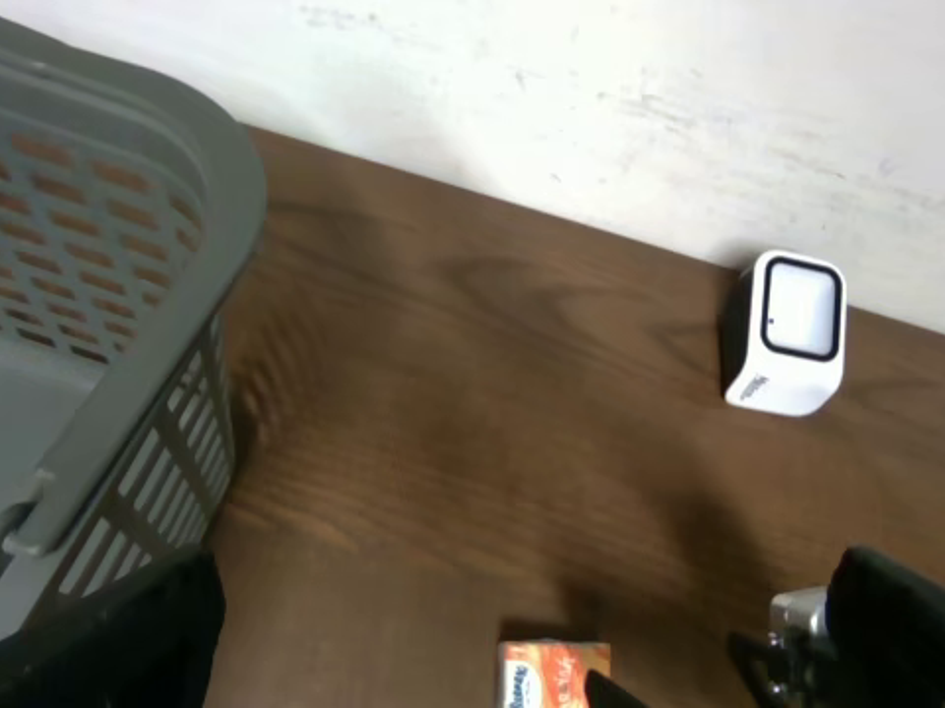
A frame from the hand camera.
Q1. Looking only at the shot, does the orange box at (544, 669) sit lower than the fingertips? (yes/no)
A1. Yes.

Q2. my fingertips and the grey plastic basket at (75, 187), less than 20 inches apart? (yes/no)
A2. yes

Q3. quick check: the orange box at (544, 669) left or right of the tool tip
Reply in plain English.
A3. The lateral correction needed for the orange box at (544, 669) is to the right.

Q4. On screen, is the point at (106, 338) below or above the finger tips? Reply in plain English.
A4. In the photo, the point at (106, 338) is above the finger tips.

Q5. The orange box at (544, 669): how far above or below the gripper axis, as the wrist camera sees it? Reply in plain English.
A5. In the tool frame, the up-or-down offset from the tool line to the orange box at (544, 669) is 11.3 inches down.

